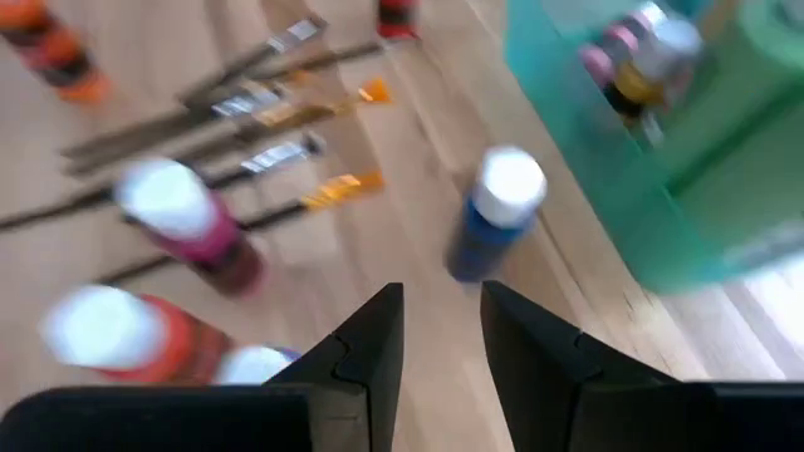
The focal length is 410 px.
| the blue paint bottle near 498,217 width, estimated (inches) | 1.2 |
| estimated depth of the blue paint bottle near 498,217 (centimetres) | 17.6 |
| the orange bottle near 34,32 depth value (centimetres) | 24.7 |
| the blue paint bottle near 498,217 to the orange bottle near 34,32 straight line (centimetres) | 30.1 |
